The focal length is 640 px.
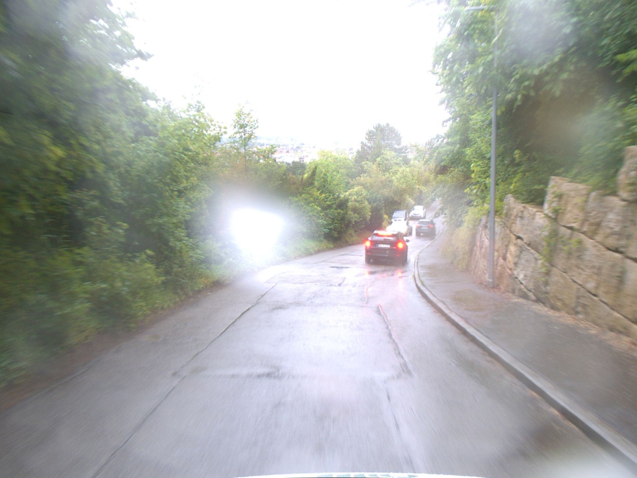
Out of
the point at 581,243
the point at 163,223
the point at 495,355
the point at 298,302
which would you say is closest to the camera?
the point at 495,355

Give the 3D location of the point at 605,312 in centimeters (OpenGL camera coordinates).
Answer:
(402, -97, -891)

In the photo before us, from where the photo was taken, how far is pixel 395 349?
336 inches

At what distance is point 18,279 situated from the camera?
24.3ft

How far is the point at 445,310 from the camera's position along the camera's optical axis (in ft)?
39.8

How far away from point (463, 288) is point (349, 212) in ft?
89.3

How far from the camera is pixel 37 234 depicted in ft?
28.9

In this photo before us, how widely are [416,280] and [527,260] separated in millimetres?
8246

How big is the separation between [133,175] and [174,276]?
212 cm

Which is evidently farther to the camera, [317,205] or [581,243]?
[317,205]

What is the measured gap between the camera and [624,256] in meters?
8.46

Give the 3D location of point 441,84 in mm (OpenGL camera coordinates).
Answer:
(2902, 3464, -15059)

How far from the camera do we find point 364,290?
1709 centimetres

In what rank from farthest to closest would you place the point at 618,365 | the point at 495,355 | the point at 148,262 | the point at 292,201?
1. the point at 292,201
2. the point at 148,262
3. the point at 495,355
4. the point at 618,365

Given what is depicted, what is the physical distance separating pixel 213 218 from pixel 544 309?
12428 mm

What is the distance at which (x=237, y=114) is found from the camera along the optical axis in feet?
89.7

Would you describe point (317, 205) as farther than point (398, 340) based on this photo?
Yes

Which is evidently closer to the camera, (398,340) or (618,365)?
(618,365)

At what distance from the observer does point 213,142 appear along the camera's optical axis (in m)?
18.4

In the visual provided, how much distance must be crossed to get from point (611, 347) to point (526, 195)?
723cm

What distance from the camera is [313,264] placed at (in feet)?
89.6

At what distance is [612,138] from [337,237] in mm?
30389

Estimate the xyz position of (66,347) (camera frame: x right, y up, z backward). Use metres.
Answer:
(-2.91, -1.20, -7.51)
